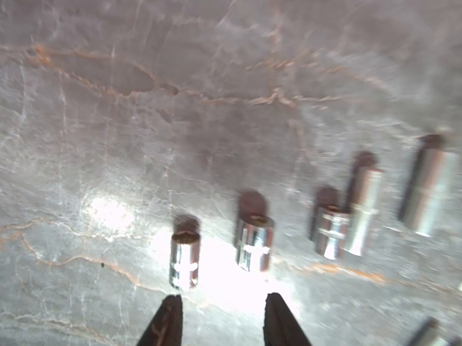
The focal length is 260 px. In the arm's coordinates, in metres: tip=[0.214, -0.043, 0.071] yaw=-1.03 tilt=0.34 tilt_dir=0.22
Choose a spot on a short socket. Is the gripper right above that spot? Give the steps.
Short socket: at (185, 241)
Going straight down, the gripper lands at: (211, 235)
Error right in the picture ≈ -0.015 m
Error up in the picture ≈ 0.002 m
Picture right, in the arm's axes = (cos(yaw), sin(yaw)) = (cos(-1.03), sin(-1.03)) = (0.515, -0.857)
Picture up, in the arm's axes = (-sin(yaw), cos(yaw)) = (0.857, 0.515)
Move = error right × picture right + error up × picture up = -0.015 × (0.515, -0.857) + 0.002 × (0.857, 0.515) = (-0.006, 0.014) m
New position = tip + move = (0.214, -0.043) + (-0.006, 0.014) = (0.208, -0.029) m
Distance to move = √((-0.006)² + 0.014²) = 0.015 m
Lined up (within 0.02 m)? 0.015 < 0.02, so yes
